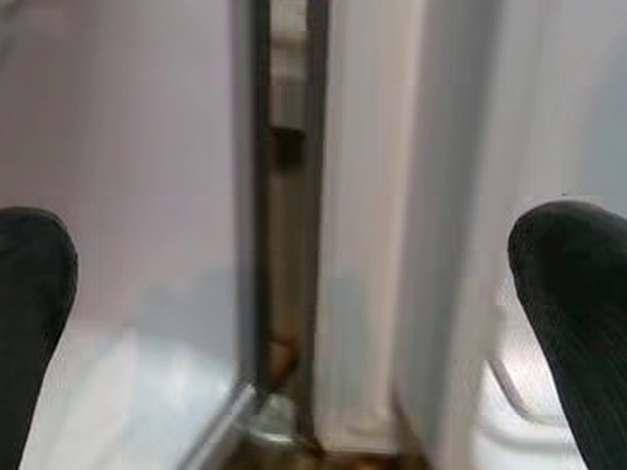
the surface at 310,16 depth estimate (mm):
245
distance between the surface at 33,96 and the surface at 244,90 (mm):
110
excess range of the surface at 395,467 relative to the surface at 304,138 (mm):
66
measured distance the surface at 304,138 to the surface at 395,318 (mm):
81
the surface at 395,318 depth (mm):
288
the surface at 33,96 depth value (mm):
307
